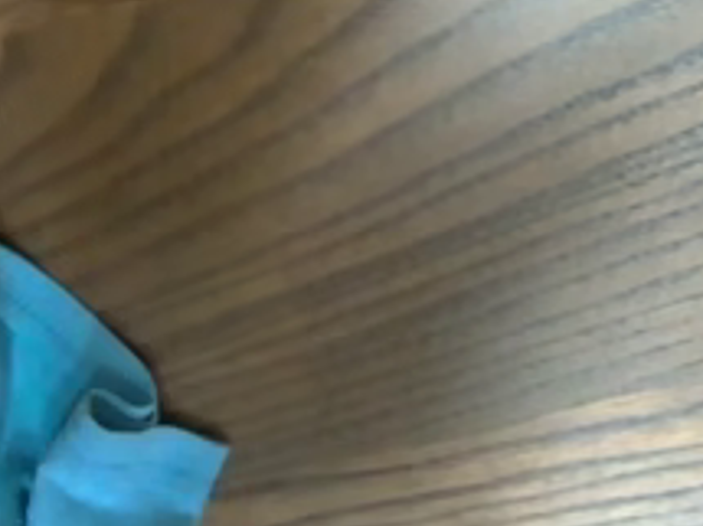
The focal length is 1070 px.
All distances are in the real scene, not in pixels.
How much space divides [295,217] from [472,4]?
0.07 m

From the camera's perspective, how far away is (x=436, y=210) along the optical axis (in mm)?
255

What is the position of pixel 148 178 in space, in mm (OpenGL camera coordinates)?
(-46, 20, -258)

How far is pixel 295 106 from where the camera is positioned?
250 millimetres

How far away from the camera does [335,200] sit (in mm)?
256

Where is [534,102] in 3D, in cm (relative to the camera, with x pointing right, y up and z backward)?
(4.3, 3.8, -24.5)

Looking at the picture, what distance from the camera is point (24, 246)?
10.45 inches

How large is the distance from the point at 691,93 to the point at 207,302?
0.415ft

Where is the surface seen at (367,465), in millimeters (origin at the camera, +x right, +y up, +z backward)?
(5, -51, -275)

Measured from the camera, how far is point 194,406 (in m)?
0.27

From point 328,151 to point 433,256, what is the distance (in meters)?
0.04

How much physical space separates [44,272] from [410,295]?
86mm

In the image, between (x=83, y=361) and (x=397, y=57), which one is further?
(x=83, y=361)

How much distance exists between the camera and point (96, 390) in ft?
0.87

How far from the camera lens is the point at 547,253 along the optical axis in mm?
255

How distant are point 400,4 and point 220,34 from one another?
1.63 inches

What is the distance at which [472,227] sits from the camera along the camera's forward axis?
0.837 feet

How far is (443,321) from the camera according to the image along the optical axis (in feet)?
0.86

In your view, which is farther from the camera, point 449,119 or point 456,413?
point 456,413
